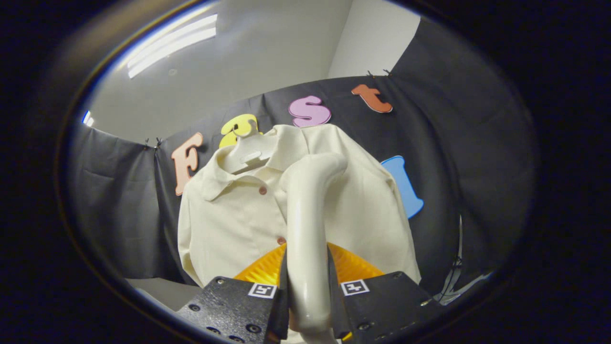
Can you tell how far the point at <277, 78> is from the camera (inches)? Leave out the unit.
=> 65.7
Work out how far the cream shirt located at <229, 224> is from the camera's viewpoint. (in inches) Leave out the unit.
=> 9.1
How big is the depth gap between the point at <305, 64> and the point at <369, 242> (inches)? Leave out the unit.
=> 53.6
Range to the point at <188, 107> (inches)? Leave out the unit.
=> 54.8
